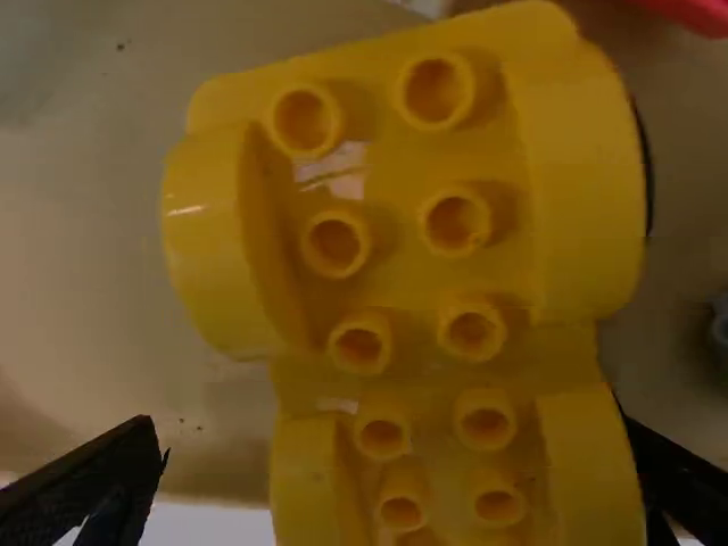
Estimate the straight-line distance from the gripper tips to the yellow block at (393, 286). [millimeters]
about 48 millimeters
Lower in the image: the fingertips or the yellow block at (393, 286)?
the fingertips
